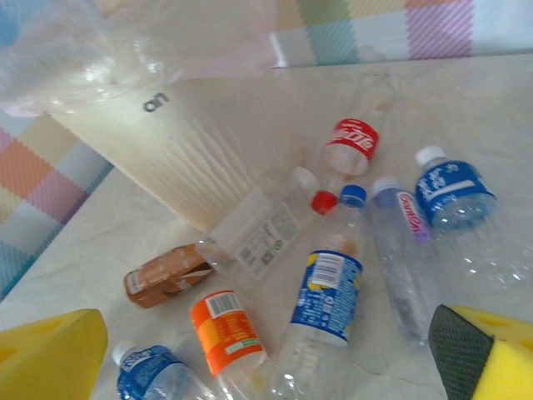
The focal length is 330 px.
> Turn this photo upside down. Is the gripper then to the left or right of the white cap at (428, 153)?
right
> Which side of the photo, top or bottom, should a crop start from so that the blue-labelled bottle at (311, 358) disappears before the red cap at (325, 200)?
bottom
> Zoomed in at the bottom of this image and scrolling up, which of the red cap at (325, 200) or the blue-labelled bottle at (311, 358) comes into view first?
the blue-labelled bottle
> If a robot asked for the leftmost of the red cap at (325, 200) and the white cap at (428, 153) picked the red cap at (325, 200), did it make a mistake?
no
